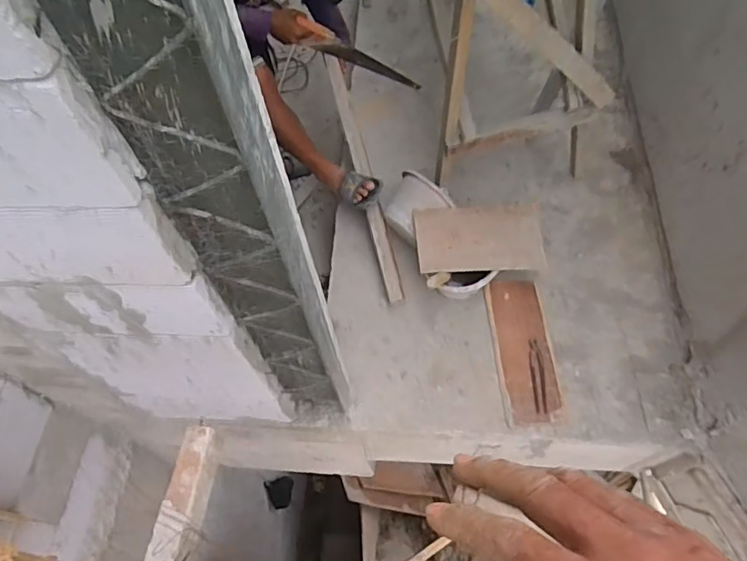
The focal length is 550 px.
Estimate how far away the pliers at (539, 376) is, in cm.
160.7
